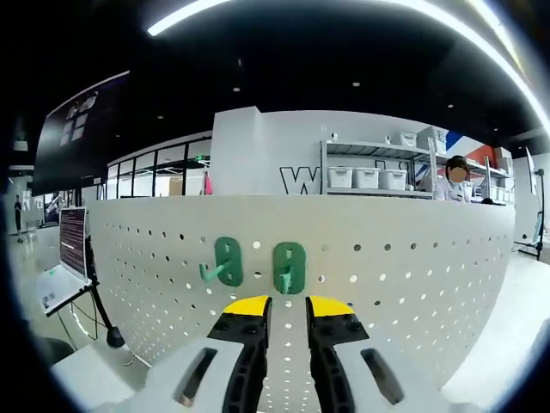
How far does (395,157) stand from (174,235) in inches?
114.27

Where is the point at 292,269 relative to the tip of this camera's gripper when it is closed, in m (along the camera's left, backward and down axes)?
(0.006, -0.008, -0.011)

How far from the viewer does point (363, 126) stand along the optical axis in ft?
7.903

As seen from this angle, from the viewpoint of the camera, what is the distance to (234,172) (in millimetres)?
2523

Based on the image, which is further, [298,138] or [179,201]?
[298,138]

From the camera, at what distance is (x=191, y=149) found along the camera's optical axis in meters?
3.454

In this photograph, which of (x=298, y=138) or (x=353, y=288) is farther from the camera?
(x=298, y=138)

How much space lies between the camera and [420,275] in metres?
0.121

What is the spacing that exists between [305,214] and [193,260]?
0.110 metres

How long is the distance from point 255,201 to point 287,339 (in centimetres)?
13.1

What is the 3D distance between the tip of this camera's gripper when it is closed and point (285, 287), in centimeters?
1.1

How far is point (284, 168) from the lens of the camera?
2.613m

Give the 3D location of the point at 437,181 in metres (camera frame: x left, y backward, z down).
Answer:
(-1.975, -1.722, -0.388)

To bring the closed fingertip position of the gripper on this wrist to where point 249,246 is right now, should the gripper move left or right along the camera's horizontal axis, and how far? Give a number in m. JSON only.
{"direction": "left", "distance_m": 0.039}

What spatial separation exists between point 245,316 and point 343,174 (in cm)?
204.2

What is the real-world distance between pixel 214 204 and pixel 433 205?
18.4cm

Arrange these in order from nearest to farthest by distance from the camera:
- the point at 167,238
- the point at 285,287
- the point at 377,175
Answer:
the point at 285,287, the point at 167,238, the point at 377,175

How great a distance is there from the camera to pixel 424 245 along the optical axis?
0.119 metres

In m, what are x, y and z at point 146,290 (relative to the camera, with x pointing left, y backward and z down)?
(0.180, -0.168, 0.101)

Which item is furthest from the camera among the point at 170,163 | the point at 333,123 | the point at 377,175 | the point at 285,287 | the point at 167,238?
the point at 170,163

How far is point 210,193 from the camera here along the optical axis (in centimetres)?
249.5

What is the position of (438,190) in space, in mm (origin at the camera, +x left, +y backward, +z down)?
(-1953, -1699, -272)

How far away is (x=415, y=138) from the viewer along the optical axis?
192.5cm

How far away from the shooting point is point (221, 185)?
2549mm

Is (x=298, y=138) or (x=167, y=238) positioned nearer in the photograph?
(x=167, y=238)

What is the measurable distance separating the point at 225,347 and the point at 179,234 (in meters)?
0.129

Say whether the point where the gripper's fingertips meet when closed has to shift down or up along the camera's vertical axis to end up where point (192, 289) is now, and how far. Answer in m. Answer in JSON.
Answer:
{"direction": "down", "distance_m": 0.022}
